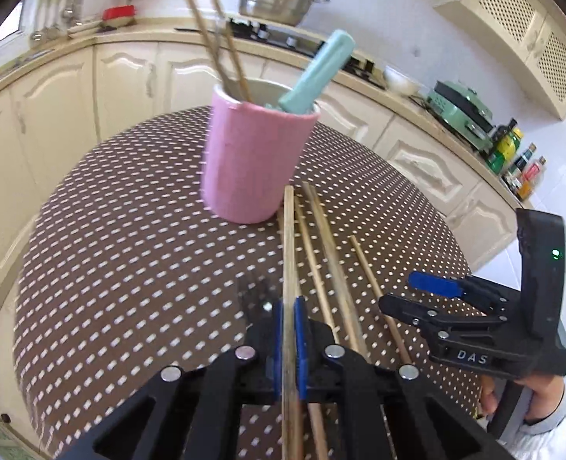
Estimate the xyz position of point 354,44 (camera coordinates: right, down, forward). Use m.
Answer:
(0.057, -0.152, 0.146)

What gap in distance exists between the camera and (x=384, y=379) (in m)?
0.07

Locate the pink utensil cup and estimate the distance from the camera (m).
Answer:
[253,160], 0.162 m

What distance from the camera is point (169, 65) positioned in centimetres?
61.3

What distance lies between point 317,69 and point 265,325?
0.592 feet

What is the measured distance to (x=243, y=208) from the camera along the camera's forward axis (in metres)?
0.20

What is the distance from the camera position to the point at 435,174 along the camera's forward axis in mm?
675

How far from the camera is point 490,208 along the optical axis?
2.195ft

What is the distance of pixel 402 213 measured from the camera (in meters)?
0.31

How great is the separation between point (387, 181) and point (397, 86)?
1.874ft

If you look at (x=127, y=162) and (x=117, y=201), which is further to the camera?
(x=127, y=162)

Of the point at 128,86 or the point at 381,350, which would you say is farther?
the point at 128,86

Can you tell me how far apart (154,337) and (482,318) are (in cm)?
22.5

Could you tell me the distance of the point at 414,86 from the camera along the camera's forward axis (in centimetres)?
63.8

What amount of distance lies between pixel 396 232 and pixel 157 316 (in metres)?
0.28

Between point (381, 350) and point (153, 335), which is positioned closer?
point (153, 335)

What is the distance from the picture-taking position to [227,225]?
8.13 inches

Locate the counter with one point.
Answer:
[128,37]

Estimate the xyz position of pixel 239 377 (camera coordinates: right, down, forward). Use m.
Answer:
(-0.014, 0.048, 0.066)
